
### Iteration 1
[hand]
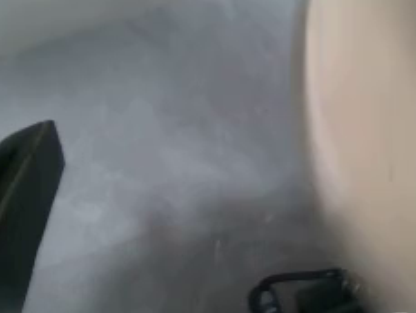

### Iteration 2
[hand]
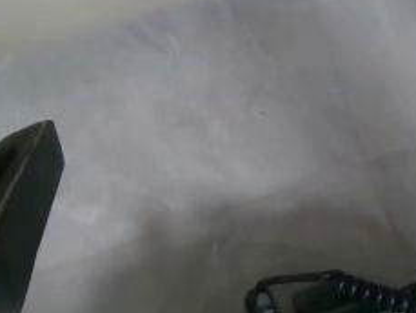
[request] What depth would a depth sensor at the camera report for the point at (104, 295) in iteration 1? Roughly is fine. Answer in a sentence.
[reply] The distance from the camera to the point at (104, 295) in iteration 1 is 68 centimeters.
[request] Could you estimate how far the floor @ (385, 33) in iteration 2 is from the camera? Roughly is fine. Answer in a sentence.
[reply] From the lens, the floor @ (385, 33) in iteration 2 is about 73 centimeters away.
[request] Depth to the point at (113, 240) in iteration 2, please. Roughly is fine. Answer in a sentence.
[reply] From the look of it, the point at (113, 240) in iteration 2 is 69 centimeters from the camera.
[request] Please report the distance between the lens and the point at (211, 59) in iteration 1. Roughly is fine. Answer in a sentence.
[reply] Looking through the camera, the point at (211, 59) in iteration 1 is about 72 centimeters away.
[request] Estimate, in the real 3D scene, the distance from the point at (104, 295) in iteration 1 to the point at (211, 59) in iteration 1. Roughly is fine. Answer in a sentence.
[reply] In the real scene, the point at (104, 295) in iteration 1 and the point at (211, 59) in iteration 1 are separated by 30 centimeters, point to point.
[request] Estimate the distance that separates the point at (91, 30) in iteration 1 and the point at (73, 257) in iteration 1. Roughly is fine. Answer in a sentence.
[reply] Going straight from the point at (91, 30) in iteration 1 to the point at (73, 257) in iteration 1 covers 27 centimeters.
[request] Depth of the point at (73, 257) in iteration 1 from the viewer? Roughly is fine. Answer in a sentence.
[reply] The image puts the point at (73, 257) in iteration 1 at a depth of 68 centimeters.
